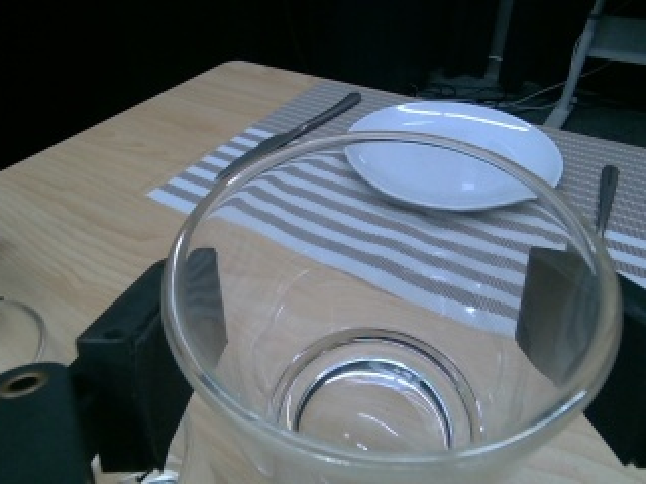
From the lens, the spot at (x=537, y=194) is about 0.090 m away.
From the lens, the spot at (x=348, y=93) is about 0.554 m away.
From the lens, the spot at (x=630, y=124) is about 1.776 m away.
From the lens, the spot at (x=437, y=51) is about 2.082 m away.
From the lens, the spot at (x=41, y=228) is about 0.377 m away.
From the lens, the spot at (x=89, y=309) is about 0.307 m away.
